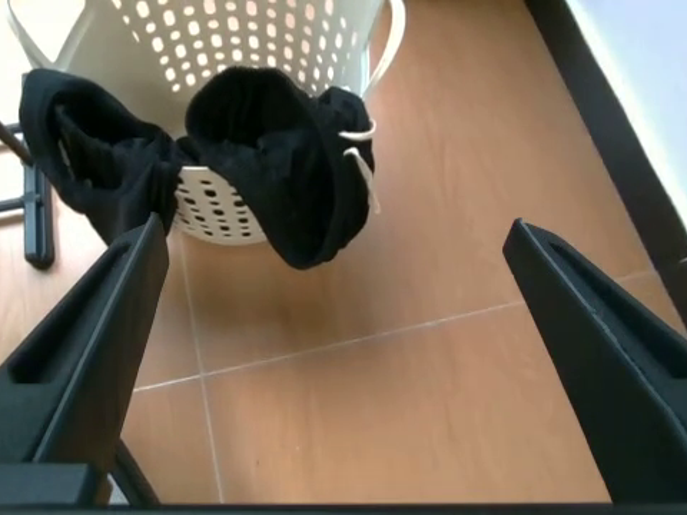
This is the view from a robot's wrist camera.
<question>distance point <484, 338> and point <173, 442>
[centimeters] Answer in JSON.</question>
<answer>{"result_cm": 49.5}</answer>
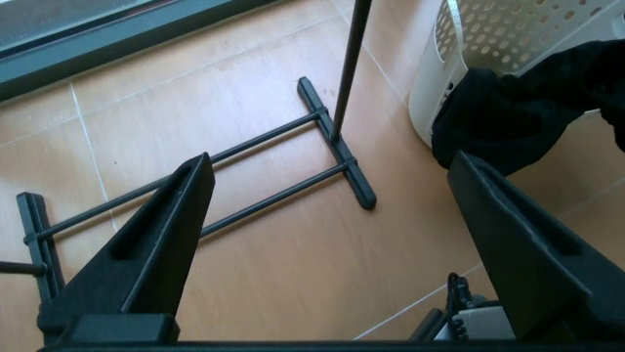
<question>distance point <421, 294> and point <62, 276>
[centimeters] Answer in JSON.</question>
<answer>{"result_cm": 78.6}</answer>
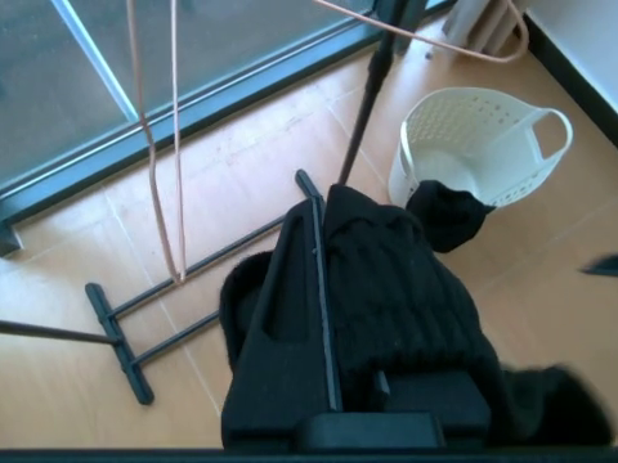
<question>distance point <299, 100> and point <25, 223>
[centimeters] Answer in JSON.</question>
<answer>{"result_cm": 92.4}</answer>
